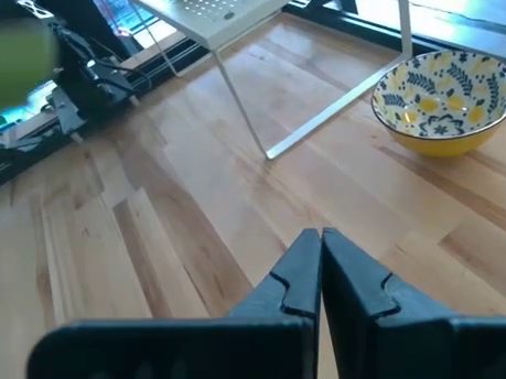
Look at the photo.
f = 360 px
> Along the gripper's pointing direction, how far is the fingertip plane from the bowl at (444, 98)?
Roughly 0.268 meters
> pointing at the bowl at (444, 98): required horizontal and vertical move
0.145 meters to the right; 0.008 meters up
